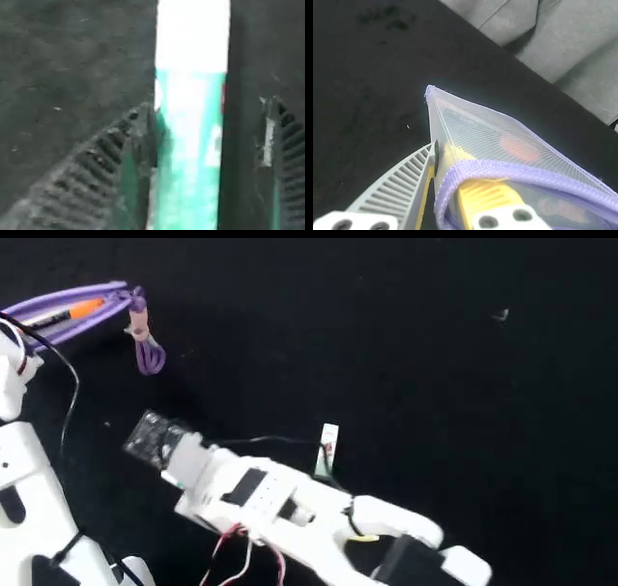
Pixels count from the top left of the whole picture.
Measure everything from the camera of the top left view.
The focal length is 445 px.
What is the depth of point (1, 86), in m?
0.142
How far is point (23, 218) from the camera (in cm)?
9.1
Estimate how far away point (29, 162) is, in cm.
14.1
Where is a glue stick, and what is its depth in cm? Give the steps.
Pixel: (190, 47)
Edges: (158, 144), (220, 147)
Size in pixels = √((220 − 158)² + (147 − 144)²) = 62 px
Real size ≈ 1.9 cm
Distance from the camera = focal length × real size / size in pixels = 445 × 1.9 / 62 = 13.6 cm
